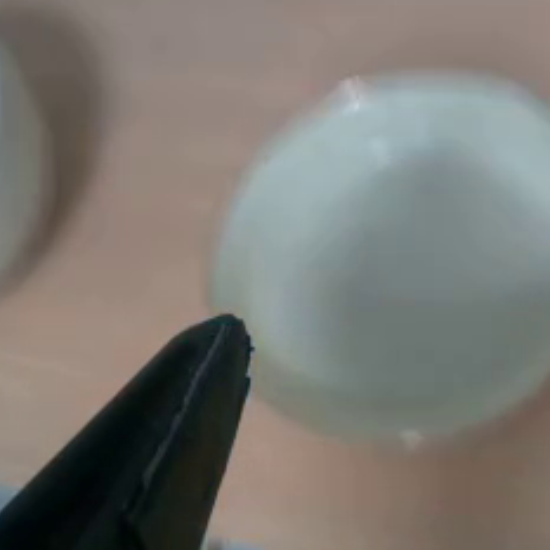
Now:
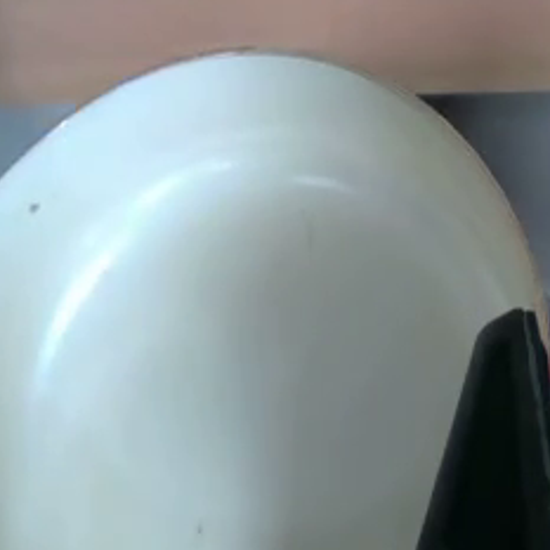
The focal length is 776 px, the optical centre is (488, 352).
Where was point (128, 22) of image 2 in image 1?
[25, 422]
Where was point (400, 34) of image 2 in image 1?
[331, 529]
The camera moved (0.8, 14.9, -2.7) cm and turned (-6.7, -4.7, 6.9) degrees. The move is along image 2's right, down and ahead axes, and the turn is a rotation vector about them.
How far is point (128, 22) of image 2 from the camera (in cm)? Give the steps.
Match in image 1: (25, 422)
Lens distortion: small
Corrected for the turn = (25, 422) rotated by (6.7, 4.7, -6.9) degrees = (116, 379)
Parallax in y = 379 - 22 = 357 px
Pixels from centre = 379 - 352 = 27 px
Depth = (focal length * move down - pixels from centre * move ahead) / parallax = (776 * 14.9 - 27 * (-2.7)) / 357 = (11562.4 - (-72.9)) / 357 = 11635.3 / 357 = 32.6 cm
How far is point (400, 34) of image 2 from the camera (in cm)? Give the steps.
Match in image 1: (331, 529)
Lens distortion: small
Corrected for the turn = (331, 529) rotated by (6.7, 4.7, -6.9) degrees = (415, 447)
Parallax in y = 447 - 34 = 413 px
Pixels from centre = 447 - 352 = 95 px
Depth = (focal length * move down - pixels from centre * move ahead) / parallax = (776 * 14.9 - 95 * (-2.7)) / 413 = (11562.4 - (-256.5)) / 413 = 11818.9 / 413 = 28.6 cm
